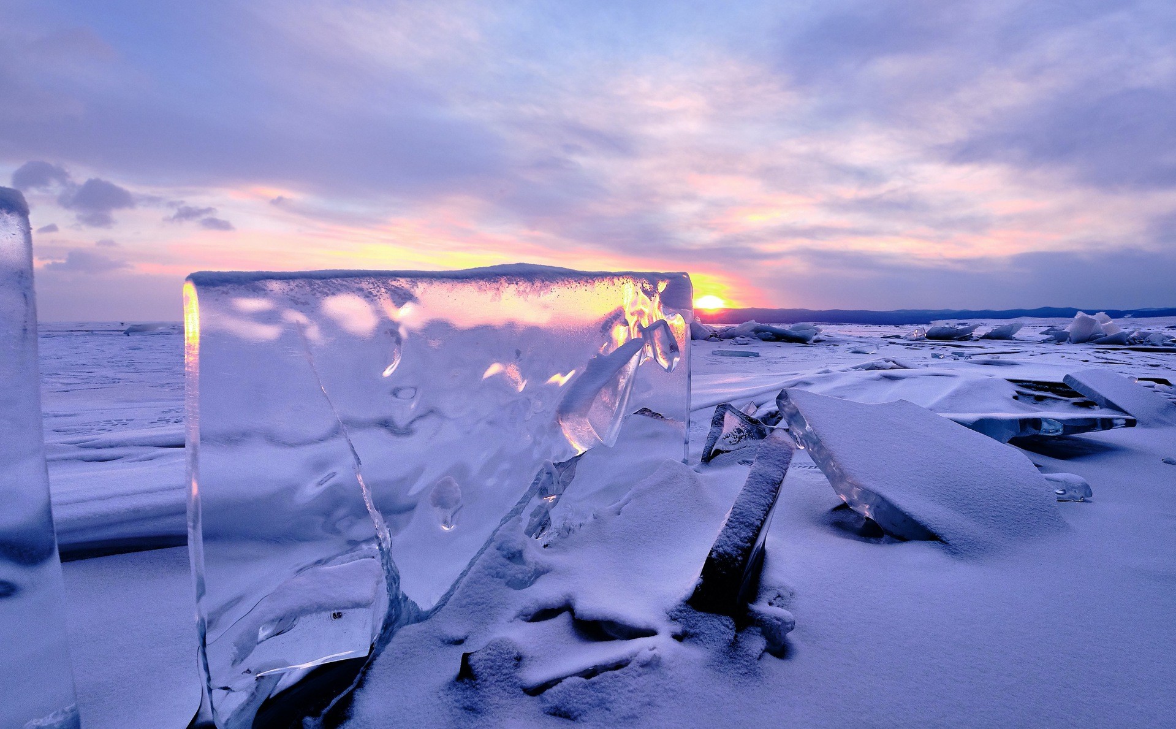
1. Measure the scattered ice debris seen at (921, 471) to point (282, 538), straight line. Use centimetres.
182.1 centimetres
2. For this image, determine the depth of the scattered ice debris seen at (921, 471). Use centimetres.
207.8 centimetres
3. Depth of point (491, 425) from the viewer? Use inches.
73.6 inches
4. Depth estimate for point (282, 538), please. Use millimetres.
1416 millimetres
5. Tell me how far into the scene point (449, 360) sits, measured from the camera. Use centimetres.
175.2 centimetres
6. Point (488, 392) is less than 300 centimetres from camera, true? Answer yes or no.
yes
